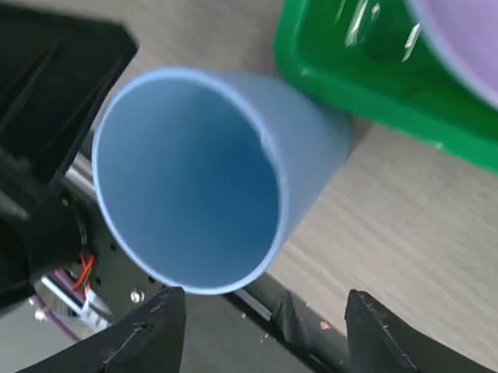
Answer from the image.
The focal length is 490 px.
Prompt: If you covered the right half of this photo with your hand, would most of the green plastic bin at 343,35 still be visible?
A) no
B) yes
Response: A

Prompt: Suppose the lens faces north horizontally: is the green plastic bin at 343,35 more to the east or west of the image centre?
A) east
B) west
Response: A

